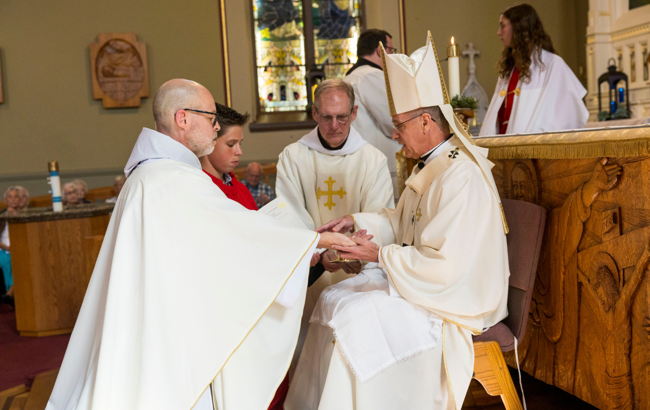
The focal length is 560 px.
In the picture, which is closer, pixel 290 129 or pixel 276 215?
pixel 276 215

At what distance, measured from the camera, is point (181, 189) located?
2.03m

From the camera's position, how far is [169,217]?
6.59 ft

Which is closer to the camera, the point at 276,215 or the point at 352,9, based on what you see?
the point at 276,215

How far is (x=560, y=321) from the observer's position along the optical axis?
8.15ft

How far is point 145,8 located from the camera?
311 inches

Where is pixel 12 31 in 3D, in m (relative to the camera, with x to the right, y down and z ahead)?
(-4.26, -2.37, 7.70)

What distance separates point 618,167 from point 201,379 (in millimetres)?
1711

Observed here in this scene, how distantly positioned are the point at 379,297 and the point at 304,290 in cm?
32

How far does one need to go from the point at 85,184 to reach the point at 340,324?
548cm

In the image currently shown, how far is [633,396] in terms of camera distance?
2.13m

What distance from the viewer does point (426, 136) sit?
2438mm

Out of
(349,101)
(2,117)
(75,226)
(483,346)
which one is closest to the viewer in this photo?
(483,346)

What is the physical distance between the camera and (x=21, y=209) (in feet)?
21.0

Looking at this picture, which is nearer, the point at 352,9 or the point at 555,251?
the point at 555,251

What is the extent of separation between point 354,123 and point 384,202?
53.1 inches

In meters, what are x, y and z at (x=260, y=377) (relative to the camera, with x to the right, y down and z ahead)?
(-0.25, 0.68, 2.21)

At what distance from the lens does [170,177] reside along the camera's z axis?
6.68 feet

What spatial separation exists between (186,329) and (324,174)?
1.70 metres

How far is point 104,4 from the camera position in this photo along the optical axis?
7797mm

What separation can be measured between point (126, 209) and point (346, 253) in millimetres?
916

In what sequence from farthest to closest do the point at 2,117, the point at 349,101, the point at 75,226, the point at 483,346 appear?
the point at 2,117 > the point at 75,226 > the point at 349,101 > the point at 483,346

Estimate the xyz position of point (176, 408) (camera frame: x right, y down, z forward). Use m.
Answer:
(-0.51, 0.70, 1.95)
